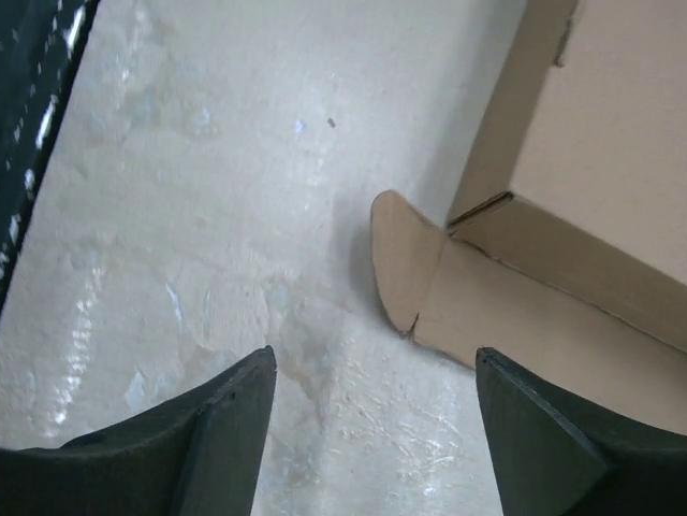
The Euclidean distance from the gripper fingertips to the box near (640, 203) is 13.0 cm.
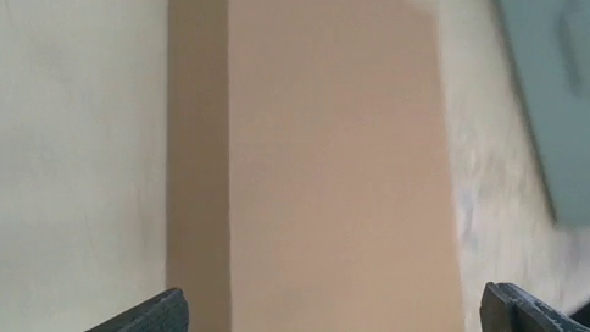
The Euclidean distance from the gripper fingertips to the cardboard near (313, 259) is 12.3 cm.
